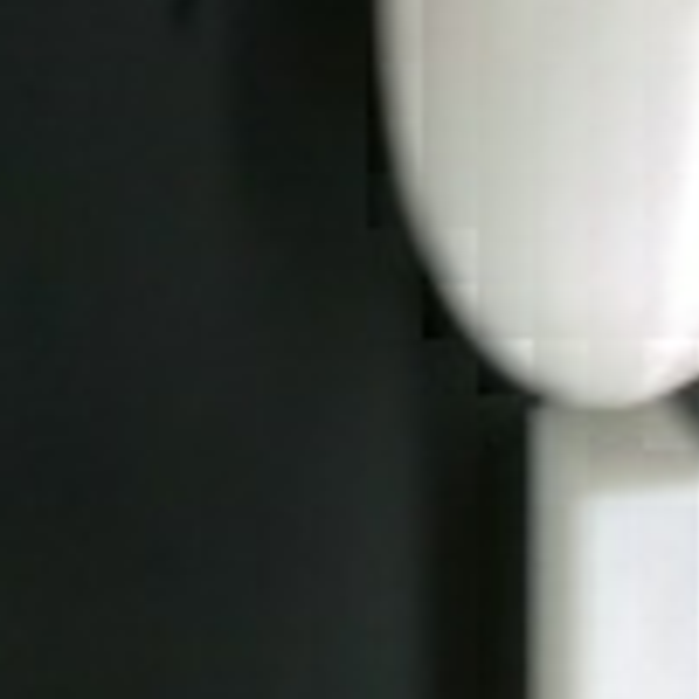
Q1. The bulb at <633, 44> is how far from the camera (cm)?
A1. 12.2 cm.

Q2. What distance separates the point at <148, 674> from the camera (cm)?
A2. 17.9 cm.

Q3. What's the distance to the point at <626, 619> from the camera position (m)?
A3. 0.152 m.

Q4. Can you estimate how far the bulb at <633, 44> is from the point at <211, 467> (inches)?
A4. 3.2 in.

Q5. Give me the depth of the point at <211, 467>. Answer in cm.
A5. 17.5 cm.

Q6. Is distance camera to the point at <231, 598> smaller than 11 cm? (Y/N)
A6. N.

